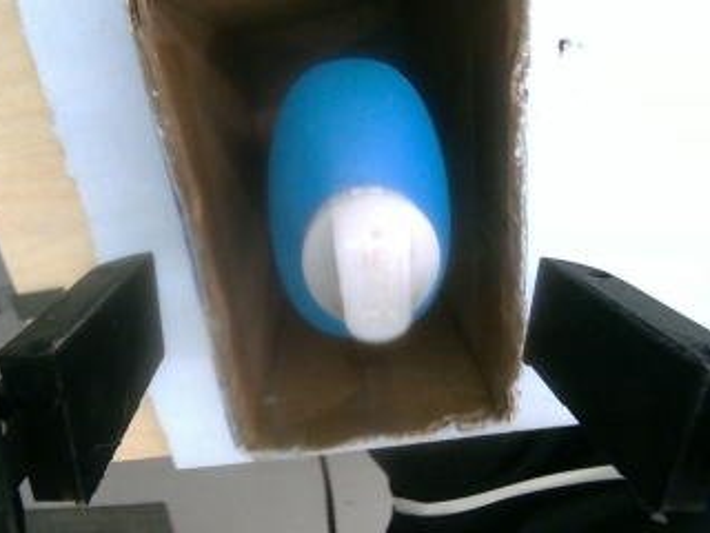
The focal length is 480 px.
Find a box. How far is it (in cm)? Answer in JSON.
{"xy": [322, 391], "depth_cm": 19.2}
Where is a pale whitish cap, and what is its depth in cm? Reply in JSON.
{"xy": [371, 254], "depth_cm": 10.5}
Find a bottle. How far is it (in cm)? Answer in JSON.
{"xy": [358, 180], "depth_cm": 11.5}
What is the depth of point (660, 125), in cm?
27.9
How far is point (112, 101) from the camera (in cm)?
29.6
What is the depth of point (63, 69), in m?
0.293
